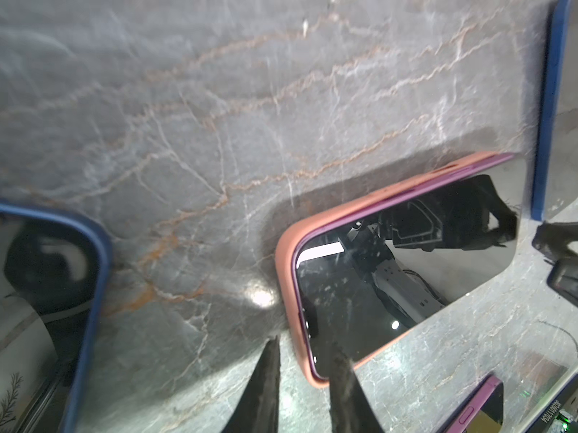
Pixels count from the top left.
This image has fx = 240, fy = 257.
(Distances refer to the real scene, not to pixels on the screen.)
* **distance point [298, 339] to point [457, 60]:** 14.8 centimeters
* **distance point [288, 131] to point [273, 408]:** 8.6 centimeters
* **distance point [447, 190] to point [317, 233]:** 6.8 centimeters
